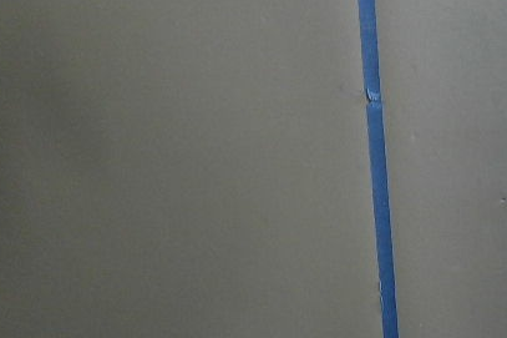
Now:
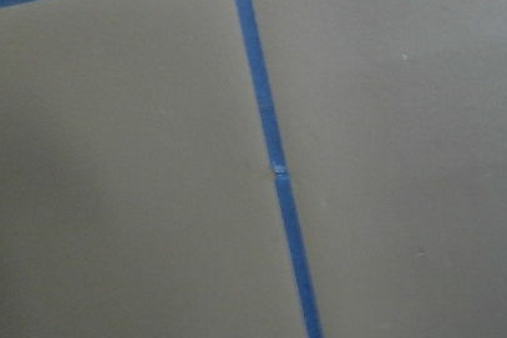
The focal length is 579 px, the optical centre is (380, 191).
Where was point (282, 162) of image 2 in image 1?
[376, 89]
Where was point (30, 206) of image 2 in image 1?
[116, 101]
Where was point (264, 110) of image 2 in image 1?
[366, 33]
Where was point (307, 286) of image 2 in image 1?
[384, 218]
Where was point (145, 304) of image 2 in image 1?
[220, 216]
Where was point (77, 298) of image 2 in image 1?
[153, 201]
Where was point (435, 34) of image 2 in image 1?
out of view
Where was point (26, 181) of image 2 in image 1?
[115, 75]
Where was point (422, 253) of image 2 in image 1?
[504, 200]
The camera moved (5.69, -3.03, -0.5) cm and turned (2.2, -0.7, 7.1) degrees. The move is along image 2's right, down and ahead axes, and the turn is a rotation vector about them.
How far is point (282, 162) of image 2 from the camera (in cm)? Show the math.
Same point in image 1: (376, 89)
Lens distortion: small
Without the rotation = (376, 89) rotated by (-2.2, 0.7, -7.1) degrees = (372, 113)
Parallax in x = 372 − 282 = 90 px
Pixels from centre = 372 − 380 = -8 px
Depth = (focal length × move right − pixels from centre × move ahead) / parallax = (579 × 5.69 − (-8) × (-0.5)) / 90 = (3294.51 − 4) / 90 = 3290.51 / 90 = 36.6 cm
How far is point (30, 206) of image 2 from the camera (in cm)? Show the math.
Same point in image 1: (116, 101)
Lens distortion: small
Without the rotation = (116, 101) rotated by (-2.2, 0.7, -7.1) degrees = (118, 157)
Parallax in x = 118 − 30 = 88 px
Pixels from centre = 118 − 380 = -262 px
Depth = (focal length × move right − pixels from centre × move ahead) / parallax = (579 × 5.69 − (-262) × (-0.5)) / 88 = (3294.51 − 131) / 88 = 3163.51 / 88 = 35.9 cm
